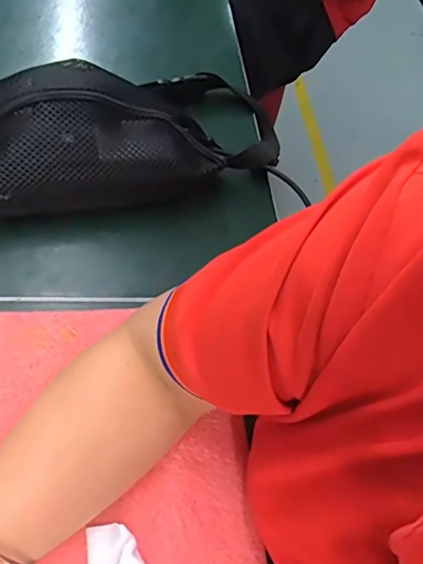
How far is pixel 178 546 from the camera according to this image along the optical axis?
0.327 metres

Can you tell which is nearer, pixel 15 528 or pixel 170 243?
pixel 15 528

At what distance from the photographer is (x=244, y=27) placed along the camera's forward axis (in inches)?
35.21

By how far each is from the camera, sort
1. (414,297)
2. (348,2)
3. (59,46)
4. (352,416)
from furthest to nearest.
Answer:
(348,2)
(59,46)
(352,416)
(414,297)

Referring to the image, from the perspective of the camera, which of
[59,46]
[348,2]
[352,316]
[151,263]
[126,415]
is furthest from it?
[348,2]

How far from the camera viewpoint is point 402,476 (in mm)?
206

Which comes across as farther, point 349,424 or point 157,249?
point 157,249

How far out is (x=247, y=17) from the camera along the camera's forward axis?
2.899ft

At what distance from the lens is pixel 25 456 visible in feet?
0.912

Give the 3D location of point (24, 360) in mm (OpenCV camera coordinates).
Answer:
(-141, 58, 358)

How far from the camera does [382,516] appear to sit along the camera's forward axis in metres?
0.213

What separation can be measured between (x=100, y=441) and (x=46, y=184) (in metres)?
0.216

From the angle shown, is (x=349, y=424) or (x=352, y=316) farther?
(x=349, y=424)

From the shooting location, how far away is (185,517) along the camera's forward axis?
337mm

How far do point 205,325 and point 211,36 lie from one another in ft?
1.520

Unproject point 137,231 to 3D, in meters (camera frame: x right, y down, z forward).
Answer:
(-0.067, -0.045, 0.434)

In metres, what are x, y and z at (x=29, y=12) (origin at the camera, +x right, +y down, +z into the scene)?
(-0.216, -0.317, 0.566)

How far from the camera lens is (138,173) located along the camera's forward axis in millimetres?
418

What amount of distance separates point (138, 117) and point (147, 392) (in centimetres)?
24.3

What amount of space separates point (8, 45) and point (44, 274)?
290mm

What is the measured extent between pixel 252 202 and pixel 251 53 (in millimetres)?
567

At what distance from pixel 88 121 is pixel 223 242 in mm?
162

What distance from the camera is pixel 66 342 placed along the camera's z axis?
14.63 inches
